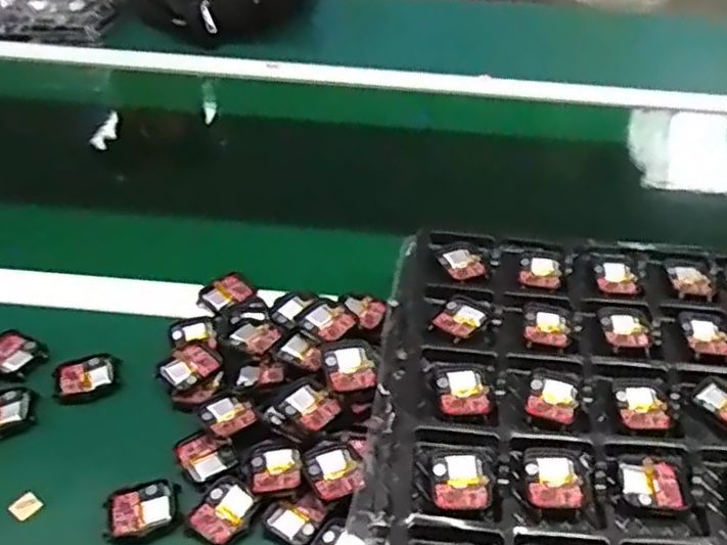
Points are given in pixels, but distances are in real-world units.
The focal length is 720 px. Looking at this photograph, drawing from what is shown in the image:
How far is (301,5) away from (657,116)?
55.3 cm

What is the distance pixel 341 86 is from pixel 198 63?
0.23 m

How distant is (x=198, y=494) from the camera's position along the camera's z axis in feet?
1.59

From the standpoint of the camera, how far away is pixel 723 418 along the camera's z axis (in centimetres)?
45.4

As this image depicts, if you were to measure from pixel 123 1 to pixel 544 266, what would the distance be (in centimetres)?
84.7

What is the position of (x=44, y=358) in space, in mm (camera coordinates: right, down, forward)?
(-250, 68, 584)

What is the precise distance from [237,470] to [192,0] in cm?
79.7

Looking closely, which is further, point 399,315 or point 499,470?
point 399,315

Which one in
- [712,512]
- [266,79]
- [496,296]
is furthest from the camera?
[266,79]

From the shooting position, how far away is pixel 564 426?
454mm

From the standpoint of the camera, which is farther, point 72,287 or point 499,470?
point 72,287

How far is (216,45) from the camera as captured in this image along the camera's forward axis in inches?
41.62

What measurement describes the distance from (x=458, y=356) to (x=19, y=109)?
0.82 metres

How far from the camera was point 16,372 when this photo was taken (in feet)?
1.87

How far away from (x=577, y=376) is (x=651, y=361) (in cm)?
6.0

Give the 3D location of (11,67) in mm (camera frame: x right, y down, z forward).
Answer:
(-491, -286, 1056)

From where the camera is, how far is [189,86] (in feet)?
3.45

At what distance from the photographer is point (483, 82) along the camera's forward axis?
3.186 feet

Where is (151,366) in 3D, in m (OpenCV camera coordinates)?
(-0.162, 0.073, 0.563)

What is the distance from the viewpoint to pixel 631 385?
0.48 meters

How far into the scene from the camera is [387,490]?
0.43 m

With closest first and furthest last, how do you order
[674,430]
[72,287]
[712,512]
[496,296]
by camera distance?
[712,512]
[674,430]
[496,296]
[72,287]

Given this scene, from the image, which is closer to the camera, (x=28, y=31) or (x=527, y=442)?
(x=527, y=442)
